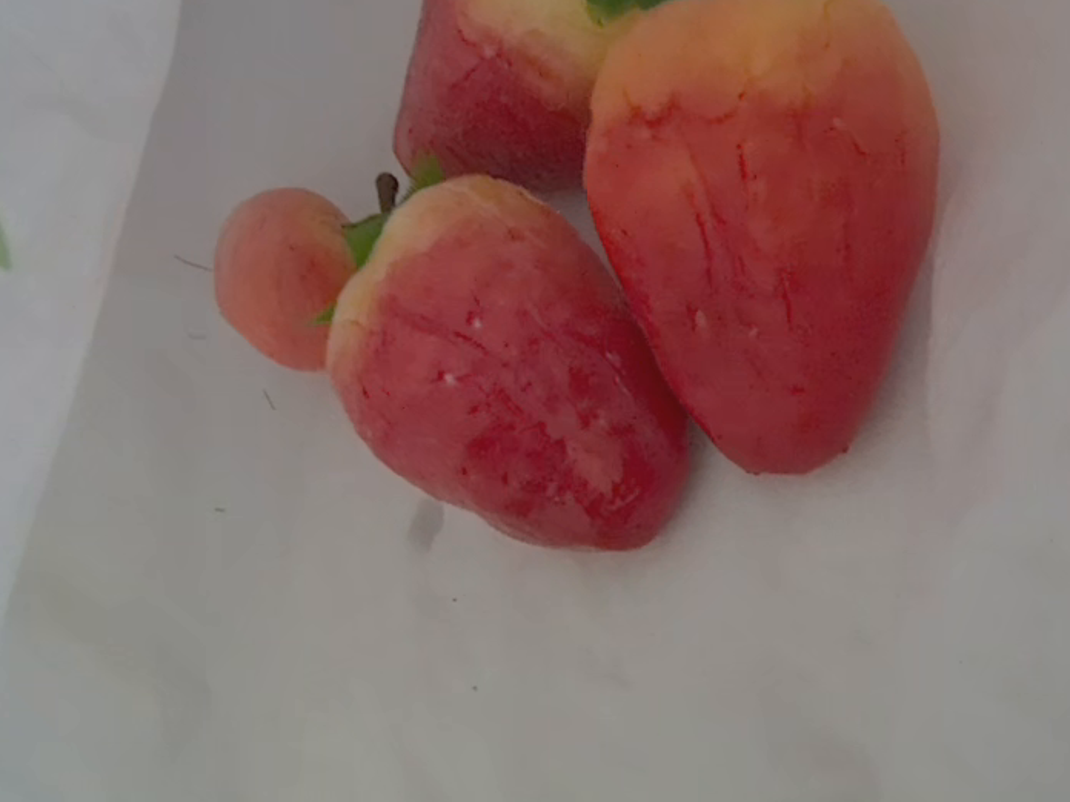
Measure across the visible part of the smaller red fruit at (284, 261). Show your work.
True size: about 3.7 cm
Edge pixels: (257, 350), (307, 190)
Size in pixels = sqrt((307 - 257)^2 + (350 - 190)^2) = 168 px
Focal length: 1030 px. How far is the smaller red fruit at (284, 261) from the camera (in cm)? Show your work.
Depth = focal length * true size / size in pixels = 1030 * 3.7 / 168 = 22.7 cm
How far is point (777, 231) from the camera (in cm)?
15.2
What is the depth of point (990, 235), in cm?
16.4
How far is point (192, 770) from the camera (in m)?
0.258
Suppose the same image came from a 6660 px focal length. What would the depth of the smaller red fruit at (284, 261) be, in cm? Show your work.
Depth = focal length * true size / size in pixels = 6660 * 3.7 / 168 = 146.7 cm
